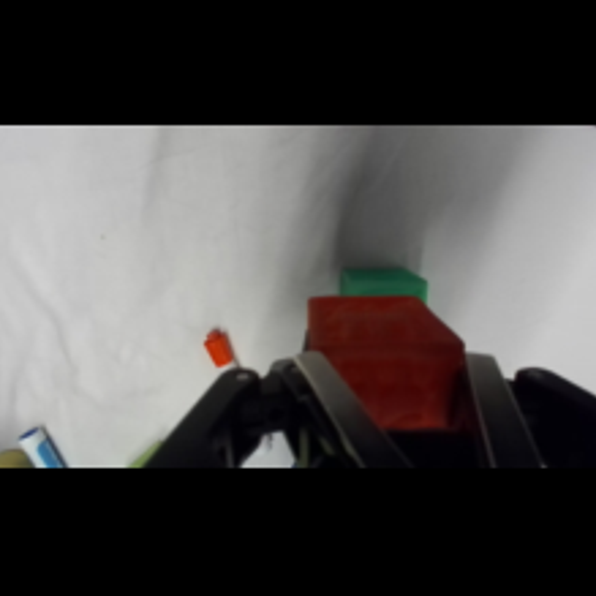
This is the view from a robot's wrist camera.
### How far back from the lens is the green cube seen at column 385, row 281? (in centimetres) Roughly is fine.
23

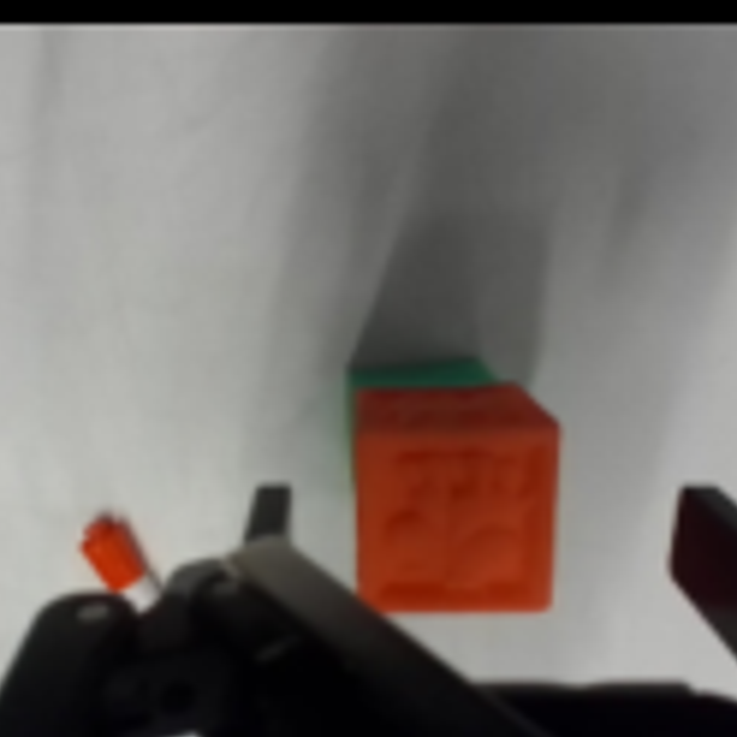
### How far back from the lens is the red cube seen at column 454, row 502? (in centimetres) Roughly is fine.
20

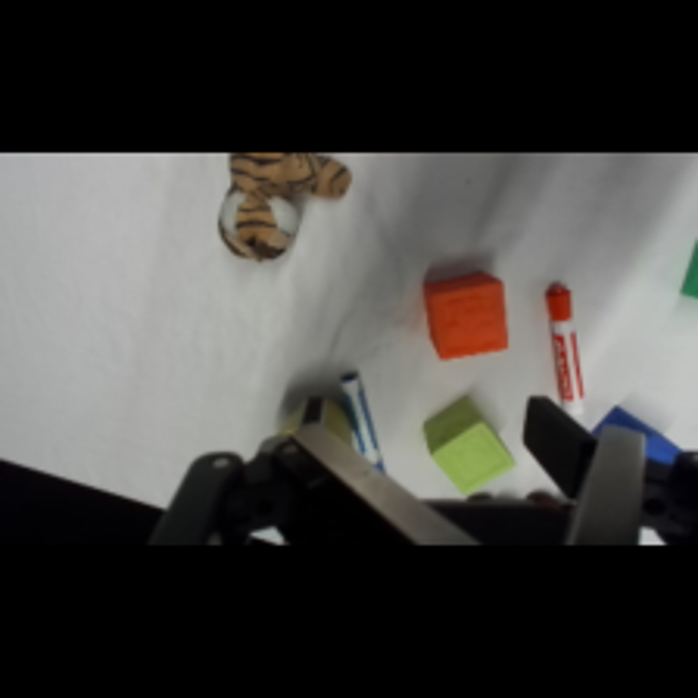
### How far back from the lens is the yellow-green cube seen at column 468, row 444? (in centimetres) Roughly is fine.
33

